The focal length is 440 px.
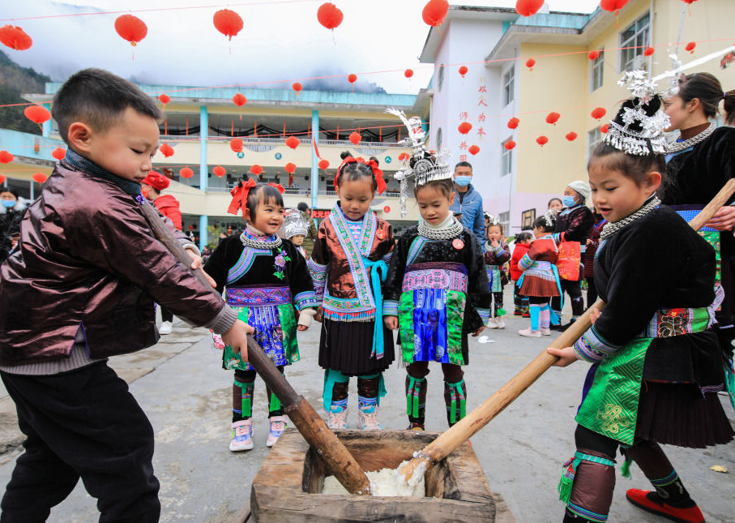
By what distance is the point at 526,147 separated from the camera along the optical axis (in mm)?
13725

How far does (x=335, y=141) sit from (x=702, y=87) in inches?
888

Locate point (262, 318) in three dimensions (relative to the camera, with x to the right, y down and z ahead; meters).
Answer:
(-0.60, 0.32, 2.47)

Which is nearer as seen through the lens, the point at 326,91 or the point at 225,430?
the point at 225,430

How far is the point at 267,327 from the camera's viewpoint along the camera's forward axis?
8.09 ft

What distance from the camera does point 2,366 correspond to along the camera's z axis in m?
1.25

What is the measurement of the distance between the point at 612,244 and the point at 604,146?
1.17 feet

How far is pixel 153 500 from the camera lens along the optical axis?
1.36 meters

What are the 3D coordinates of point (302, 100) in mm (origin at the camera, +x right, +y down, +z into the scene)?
(-3432, -8472, 23214)

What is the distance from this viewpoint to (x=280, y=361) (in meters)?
2.48

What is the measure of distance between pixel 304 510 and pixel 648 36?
12679 mm

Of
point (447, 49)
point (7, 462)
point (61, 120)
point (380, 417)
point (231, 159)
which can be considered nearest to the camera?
point (61, 120)

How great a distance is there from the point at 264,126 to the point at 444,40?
11.4 m

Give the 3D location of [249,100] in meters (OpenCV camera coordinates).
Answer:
(-6.06, -8.31, 22.61)

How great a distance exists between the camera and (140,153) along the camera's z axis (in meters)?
1.39

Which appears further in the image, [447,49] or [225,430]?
[447,49]

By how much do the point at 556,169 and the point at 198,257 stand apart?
543 inches

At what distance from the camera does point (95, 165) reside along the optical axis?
1340 mm

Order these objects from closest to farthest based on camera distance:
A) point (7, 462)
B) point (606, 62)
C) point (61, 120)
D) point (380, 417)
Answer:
point (61, 120) → point (7, 462) → point (380, 417) → point (606, 62)

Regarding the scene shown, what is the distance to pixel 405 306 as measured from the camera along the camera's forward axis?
2.40m

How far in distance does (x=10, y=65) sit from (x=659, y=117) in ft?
135

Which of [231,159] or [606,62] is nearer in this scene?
[606,62]

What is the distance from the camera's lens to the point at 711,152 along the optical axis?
2150 millimetres
